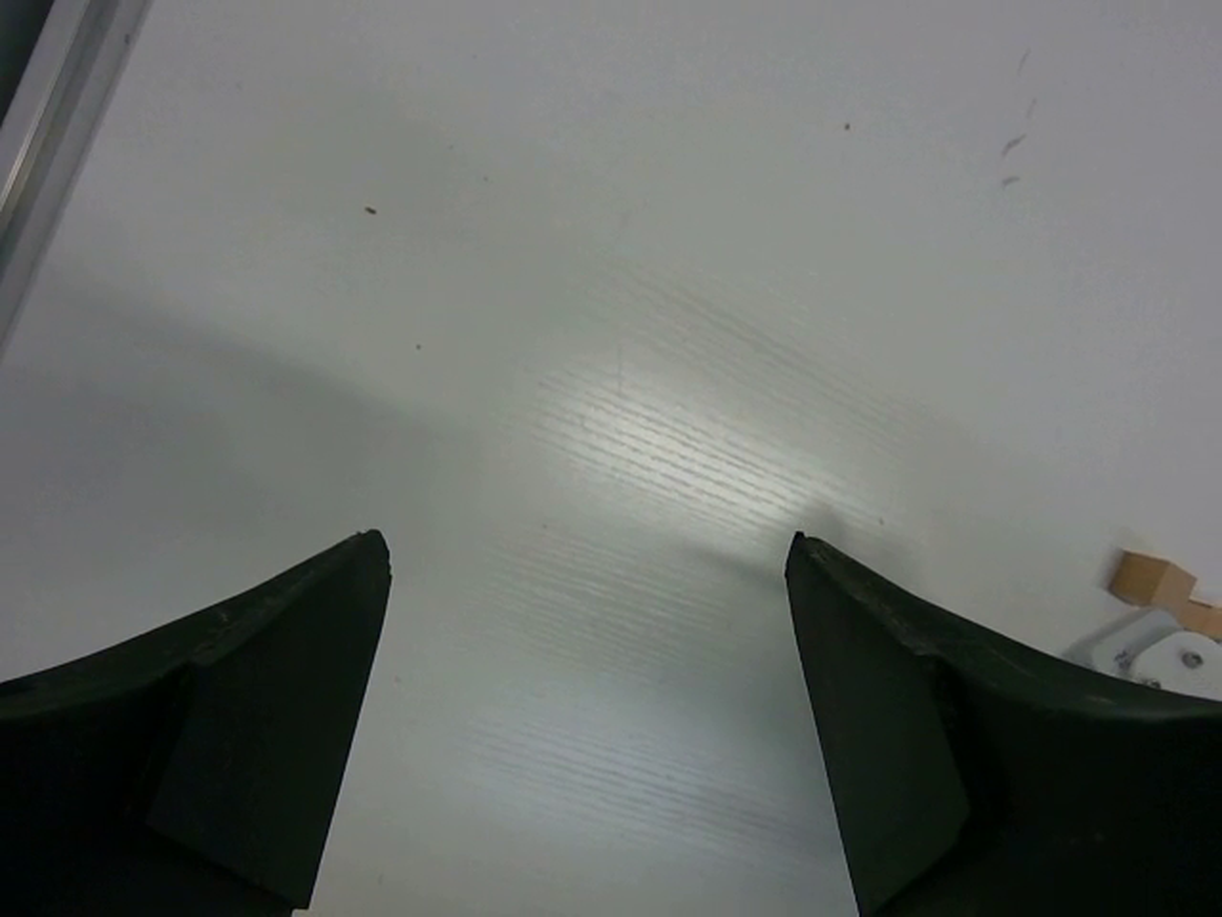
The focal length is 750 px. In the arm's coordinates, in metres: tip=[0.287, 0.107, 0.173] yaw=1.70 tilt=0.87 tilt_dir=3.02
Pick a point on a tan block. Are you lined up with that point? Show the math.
Tan block: pixel (1158, 574)
Where the gripper would land, going straight down: (490, 490)
Gap right in the image ≈ 0.347 m
Gap up in the image ≈ -0.055 m
Image right, in the arm's axes = (cos(yaw), sin(yaw)) = (cos(1.70), sin(1.70)) = (-0.129, 0.992)
Image up, in the arm's axes = (-sin(yaw), cos(yaw)) = (-0.992, -0.129)
Move = gap right * image right + gap up * image up = 0.347 * (-0.129, 0.992) + (-0.055) * (-0.992, -0.129) = (0.010, 0.351) m
Target = tip + move = (0.287, 0.107) + (0.010, 0.351) = (0.297, 0.458) m
Length of the move = sqrt(0.010^2 + 0.351^2) = 0.351 m
Lined up (within 0.02 m)? 0.351 >= 0.02, so no
